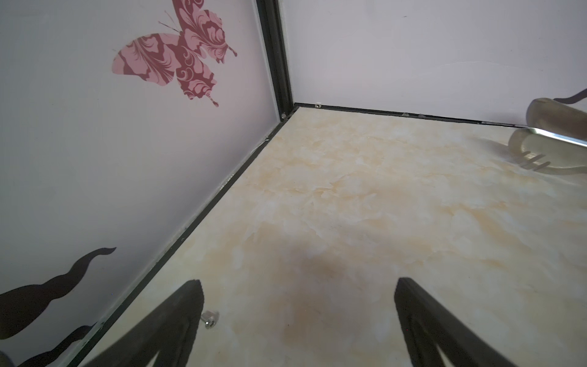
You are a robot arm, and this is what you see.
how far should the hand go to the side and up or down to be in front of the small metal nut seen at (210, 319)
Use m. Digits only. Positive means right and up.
(-0.076, -0.102)
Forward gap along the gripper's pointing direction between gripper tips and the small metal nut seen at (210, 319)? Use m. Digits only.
0.048
